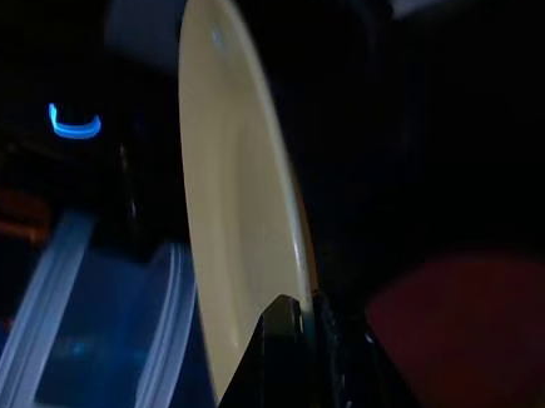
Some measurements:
What's the range from the camera to the spot at pixel <163, 367>? (Unit: centimetres)
=> 46.8
Identify the one closer to the camera: the spot at pixel <187, 339> or the spot at pixel <367, 49>.
=> spot at pixel <367, 49>
What's the distance to the spot at pixel <219, 331> from the camera position? (Unit: centimetres)
=> 24.8
What is the distance between the camera and the spot at pixel <179, 352>? (Unit: centimetres)
=> 47.7
I'd like to know the distance between the spot at pixel <48, 383> and the spot at pixel <163, 367>. (Unit: centimetres)
=> 10.0
How much extra depth does the spot at pixel <48, 383> have over the spot at pixel <249, 198>? (Unit: centimetres)
=> 22.2
